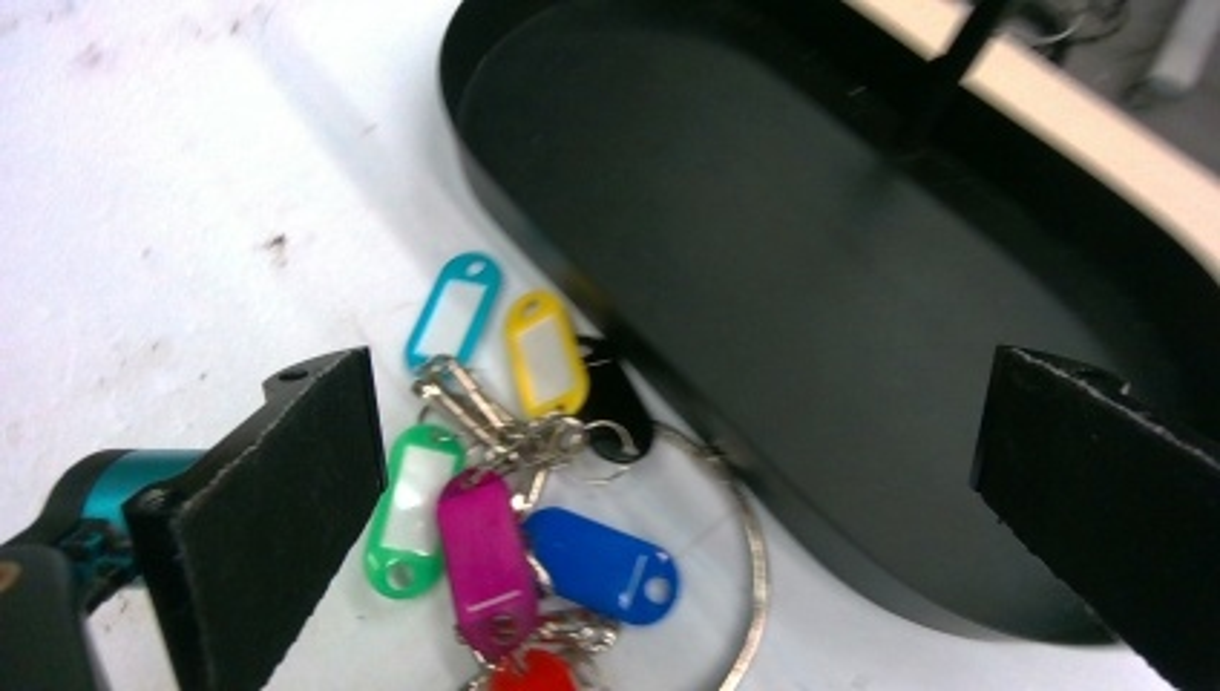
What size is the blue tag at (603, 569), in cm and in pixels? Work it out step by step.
Actual size ≈ 4.3 cm
Edges: (530, 541), (674, 597)
Apparent size = √((674 - 530)² + (597 - 541)²) = 155 px
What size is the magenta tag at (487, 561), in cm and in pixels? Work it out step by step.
Actual size ≈ 4.8 cm
Edges: (471, 470), (505, 653)
Apparent size = √((505 - 471)² + (653 - 470)²) = 186 px
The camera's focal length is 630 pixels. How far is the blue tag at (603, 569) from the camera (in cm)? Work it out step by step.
Distance = focal length × actual size / apparent size = 630 × 4.3 / 155 = 17.5 cm
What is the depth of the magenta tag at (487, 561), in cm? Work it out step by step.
Distance = focal length × actual size / apparent size = 630 × 4.8 / 186 = 16.3 cm
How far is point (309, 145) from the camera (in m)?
0.237
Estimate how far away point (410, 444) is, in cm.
18.0
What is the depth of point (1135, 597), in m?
0.069
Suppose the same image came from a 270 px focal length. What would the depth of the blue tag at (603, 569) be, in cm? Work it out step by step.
Distance = focal length × actual size / apparent size = 270 × 4.3 / 155 = 7.5 cm
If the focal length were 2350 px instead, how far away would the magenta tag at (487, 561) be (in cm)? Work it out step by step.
Distance = focal length × actual size / apparent size = 2350 × 4.8 / 186 = 60.6 cm
